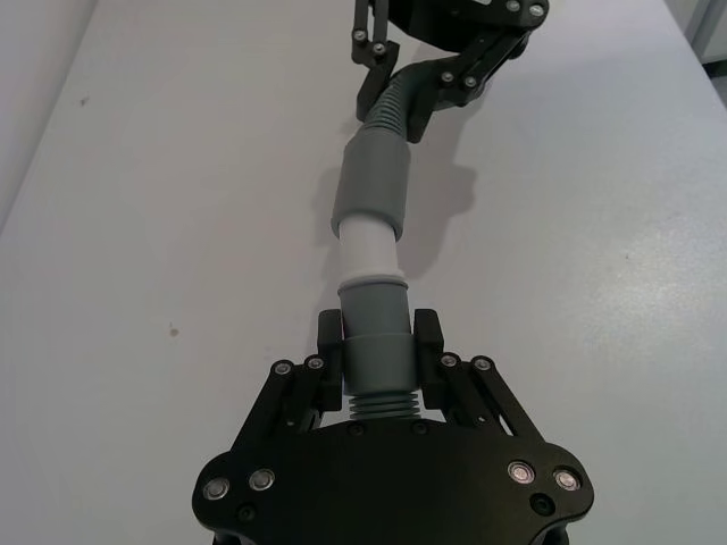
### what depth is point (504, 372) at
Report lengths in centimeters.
about 20.9 cm

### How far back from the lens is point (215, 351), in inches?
about 9.1 in

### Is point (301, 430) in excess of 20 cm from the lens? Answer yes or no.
no

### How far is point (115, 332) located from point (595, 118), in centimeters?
about 31.8 cm

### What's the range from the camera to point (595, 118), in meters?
about 0.285 m

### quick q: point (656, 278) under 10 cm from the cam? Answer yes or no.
no

